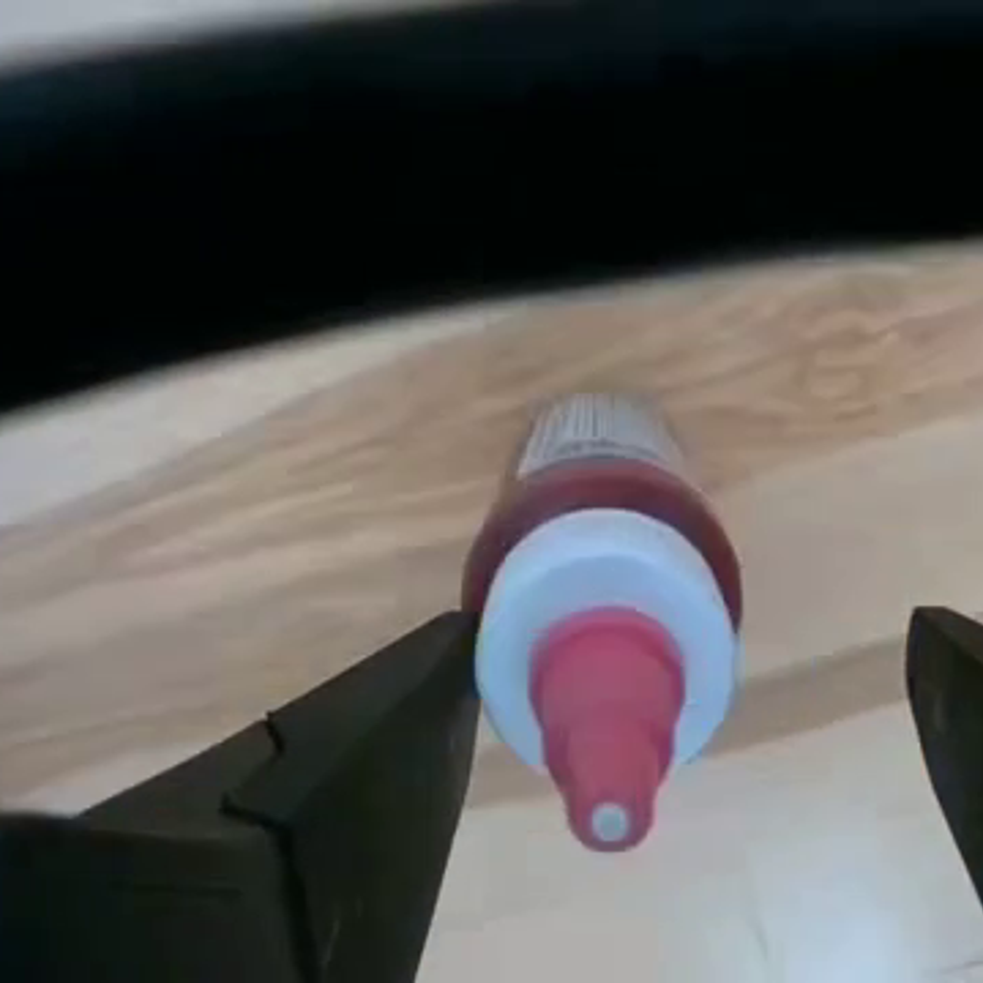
> In the photo, does the pink-capped bottle appear to the left of the hand?
(A) No
(B) Yes
B
